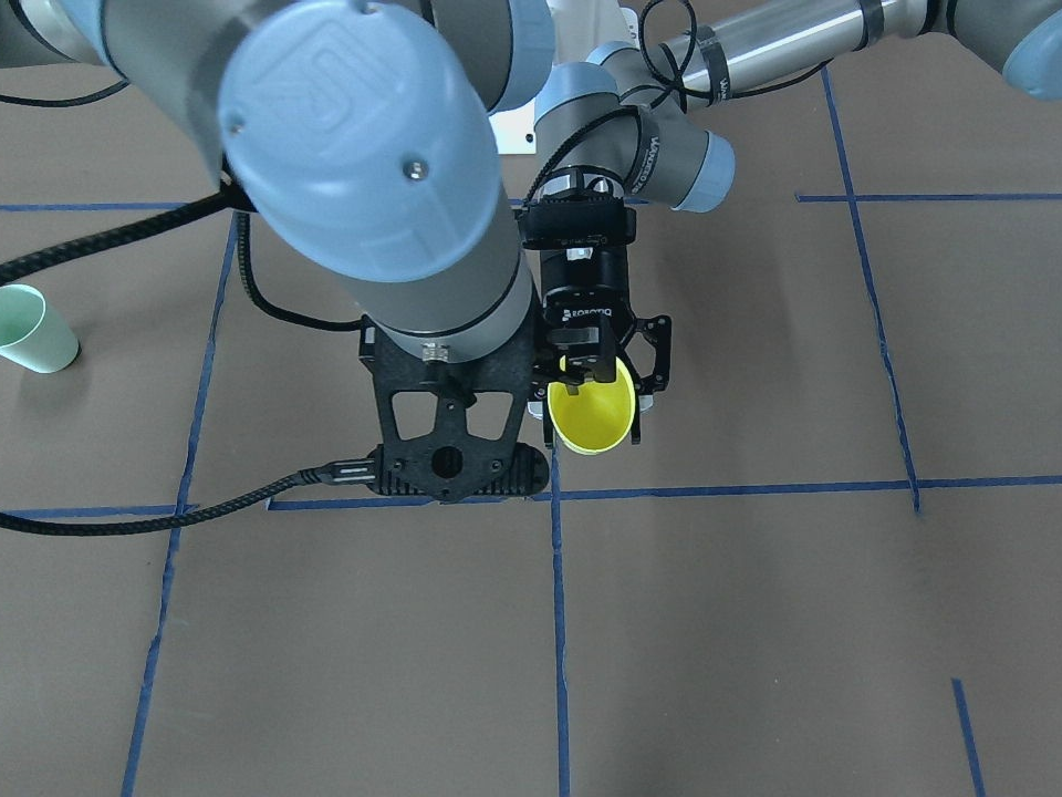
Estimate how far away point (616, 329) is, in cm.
62.8
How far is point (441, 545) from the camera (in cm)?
80.9
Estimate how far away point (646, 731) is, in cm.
74.5
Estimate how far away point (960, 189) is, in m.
1.03
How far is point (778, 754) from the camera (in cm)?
74.0
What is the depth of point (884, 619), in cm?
79.8
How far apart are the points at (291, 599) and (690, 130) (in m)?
0.61
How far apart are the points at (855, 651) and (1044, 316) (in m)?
0.50
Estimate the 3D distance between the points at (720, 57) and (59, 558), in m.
0.85
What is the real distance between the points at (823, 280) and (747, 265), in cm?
9.8
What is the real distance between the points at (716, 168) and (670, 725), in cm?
53.5
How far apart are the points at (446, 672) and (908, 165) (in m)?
0.88
